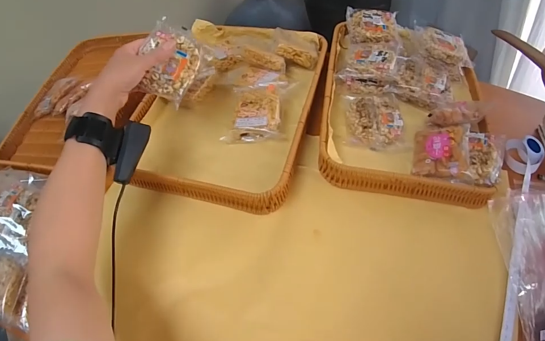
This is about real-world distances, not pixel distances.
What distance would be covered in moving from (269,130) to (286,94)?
92mm

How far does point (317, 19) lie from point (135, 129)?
4.196 feet

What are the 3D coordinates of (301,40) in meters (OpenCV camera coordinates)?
(0.051, -0.219, 0.557)

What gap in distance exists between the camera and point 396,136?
448 mm

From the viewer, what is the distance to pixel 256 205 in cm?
39.6

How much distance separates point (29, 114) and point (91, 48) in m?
0.199

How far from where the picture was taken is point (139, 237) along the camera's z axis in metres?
0.412

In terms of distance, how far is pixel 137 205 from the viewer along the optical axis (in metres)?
0.445

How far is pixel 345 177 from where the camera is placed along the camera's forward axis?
41.9cm

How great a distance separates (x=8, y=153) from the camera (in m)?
0.512

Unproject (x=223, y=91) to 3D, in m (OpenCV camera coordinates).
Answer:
(-0.077, -0.126, 0.537)

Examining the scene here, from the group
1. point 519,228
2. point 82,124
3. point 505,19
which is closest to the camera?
point 82,124

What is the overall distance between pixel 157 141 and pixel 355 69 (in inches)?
12.30

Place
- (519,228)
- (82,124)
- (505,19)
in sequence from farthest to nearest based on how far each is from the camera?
(505,19) > (519,228) > (82,124)

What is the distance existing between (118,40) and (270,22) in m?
0.788

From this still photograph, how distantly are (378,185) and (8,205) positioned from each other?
0.479 meters

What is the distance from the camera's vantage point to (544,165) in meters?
0.431

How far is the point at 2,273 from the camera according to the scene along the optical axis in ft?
1.045

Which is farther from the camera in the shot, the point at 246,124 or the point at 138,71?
the point at 246,124

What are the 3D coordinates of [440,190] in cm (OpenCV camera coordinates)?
(20.3, 1.9, 38.4)

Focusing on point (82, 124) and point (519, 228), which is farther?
point (519, 228)

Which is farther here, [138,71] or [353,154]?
[353,154]

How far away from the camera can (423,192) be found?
1.307 ft
